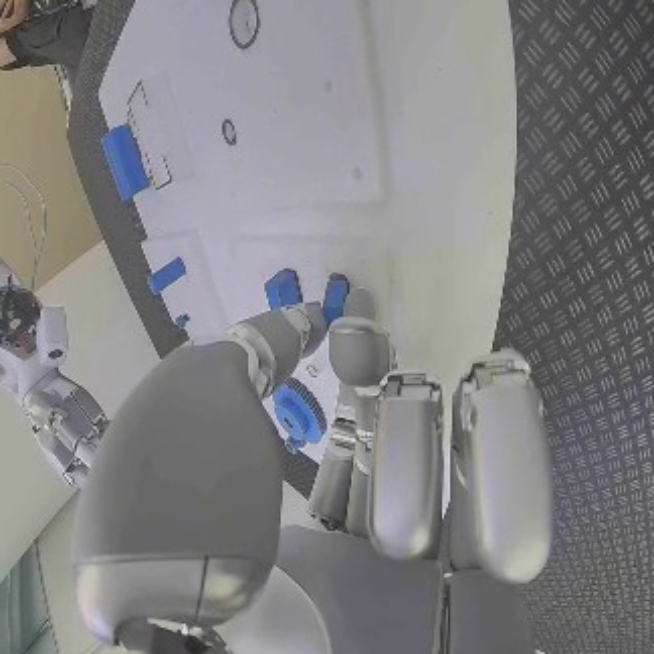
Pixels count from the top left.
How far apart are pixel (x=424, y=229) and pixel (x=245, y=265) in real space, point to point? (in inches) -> 5.2
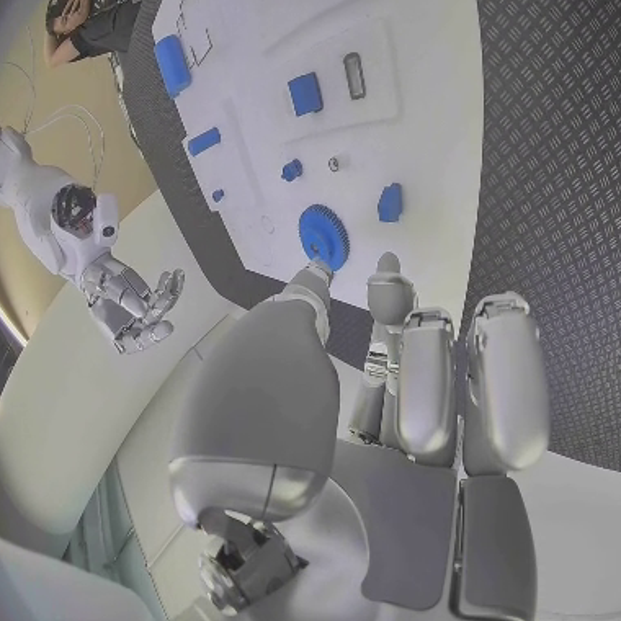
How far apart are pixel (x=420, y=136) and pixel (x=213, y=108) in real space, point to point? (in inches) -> 9.4
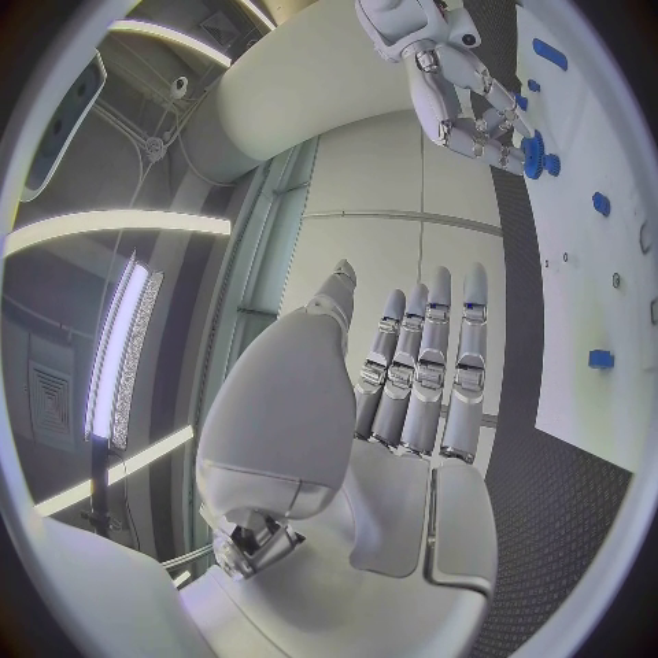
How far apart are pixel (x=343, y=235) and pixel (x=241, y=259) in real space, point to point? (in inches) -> 47.0
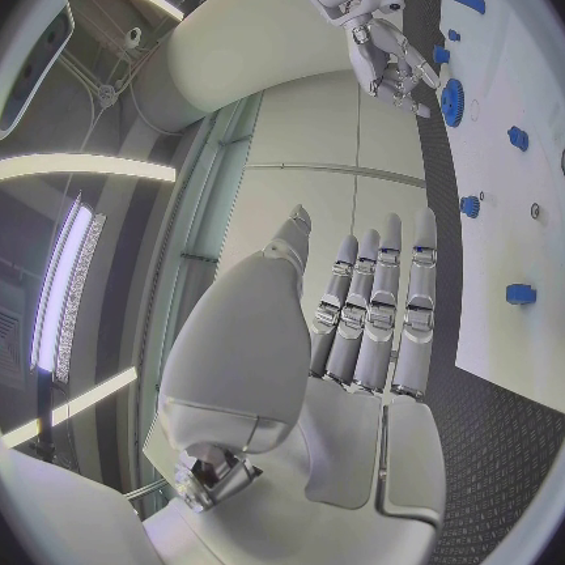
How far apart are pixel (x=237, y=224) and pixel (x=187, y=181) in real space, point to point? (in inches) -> 39.7
